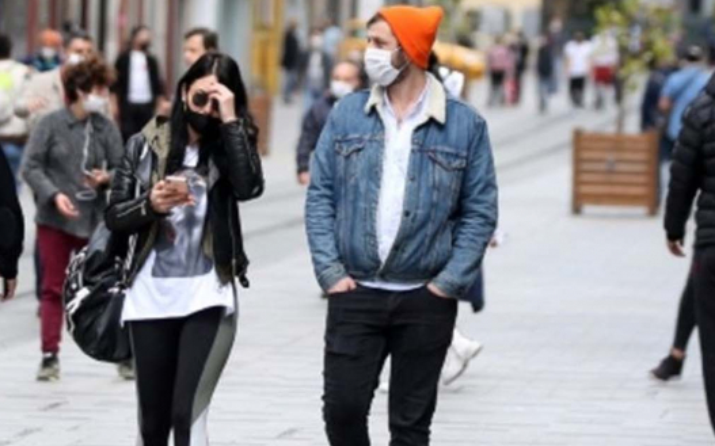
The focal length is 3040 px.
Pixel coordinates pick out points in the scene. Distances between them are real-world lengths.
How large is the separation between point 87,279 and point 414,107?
1.20 meters

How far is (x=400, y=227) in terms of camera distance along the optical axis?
926cm

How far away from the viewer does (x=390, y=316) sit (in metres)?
9.29

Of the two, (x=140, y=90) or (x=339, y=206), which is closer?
(x=339, y=206)

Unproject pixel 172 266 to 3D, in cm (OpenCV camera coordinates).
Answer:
(-57, 14, 945)

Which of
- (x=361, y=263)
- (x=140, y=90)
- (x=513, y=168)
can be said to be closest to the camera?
(x=361, y=263)

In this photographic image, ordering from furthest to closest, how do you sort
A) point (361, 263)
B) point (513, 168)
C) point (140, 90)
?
point (513, 168) → point (140, 90) → point (361, 263)

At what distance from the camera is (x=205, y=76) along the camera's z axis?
30.9 feet

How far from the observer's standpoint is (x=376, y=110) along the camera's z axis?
9397 mm

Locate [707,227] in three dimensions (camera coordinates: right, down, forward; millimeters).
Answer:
(1361, 16, 11843)

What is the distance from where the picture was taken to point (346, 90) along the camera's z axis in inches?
754

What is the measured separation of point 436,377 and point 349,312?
1.11 feet

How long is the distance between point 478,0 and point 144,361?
70.3m

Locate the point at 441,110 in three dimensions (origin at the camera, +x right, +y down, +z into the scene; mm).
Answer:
(259, -347, 9346)

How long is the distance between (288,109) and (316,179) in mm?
47648

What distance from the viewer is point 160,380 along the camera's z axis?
947cm

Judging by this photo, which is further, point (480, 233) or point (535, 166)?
point (535, 166)

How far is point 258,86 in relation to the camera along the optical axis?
2341 inches

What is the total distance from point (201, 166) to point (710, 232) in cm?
299

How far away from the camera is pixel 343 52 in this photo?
54.7 meters

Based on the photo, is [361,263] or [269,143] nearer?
[361,263]

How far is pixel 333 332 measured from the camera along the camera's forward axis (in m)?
9.38

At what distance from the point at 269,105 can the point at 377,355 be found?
99.7 feet
